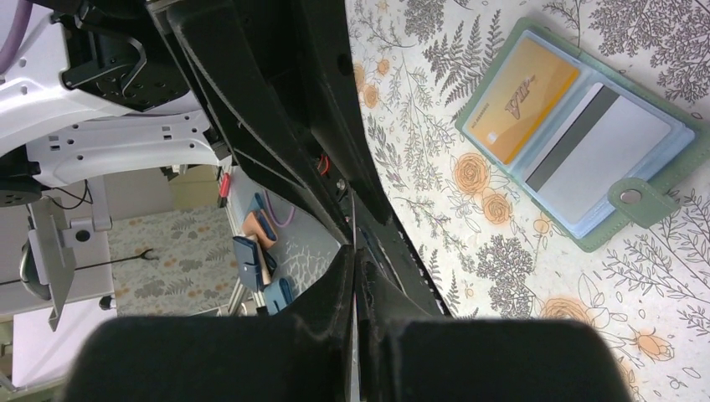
(1) depth from camera for the spot at pixel (183, 59)
(in meters)
Solution: Approximately 0.151 meters
(2) Tell me which of the spot at pixel (456, 255) and the spot at pixel (147, 198) is more distant from the lens.
Solution: The spot at pixel (147, 198)
(3) Guess how far the spot at pixel (136, 235) is from the lens. (in meters)
Solution: Approximately 2.193 meters
(4) For the spot at pixel (391, 170) and the spot at pixel (448, 201), which is farther from the camera?
Solution: The spot at pixel (391, 170)
(5) How far away does the spot at pixel (445, 81) sit from the point where this was shot, in meters?
Solution: Approximately 0.354 meters
(6) need distance the spot at pixel (136, 235) to the spot at pixel (391, 170)
(in meters)
Solution: Approximately 2.258 meters
